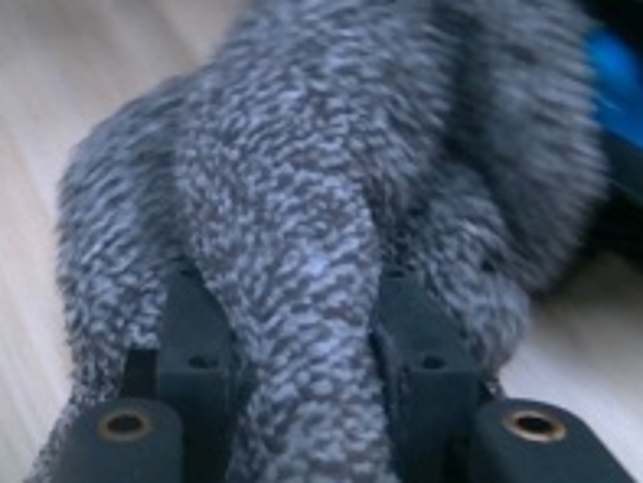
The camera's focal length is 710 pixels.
Q: Judging by depth only, is pixel (119,412) nearer to the viewer than pixel (53,86)? (yes/no)
A: Yes.
Q: What's the depth to pixel (44,295) in mm?
A: 134
Q: how far away is pixel (190,295) from the camera in this shot
Use mm.
A: 85
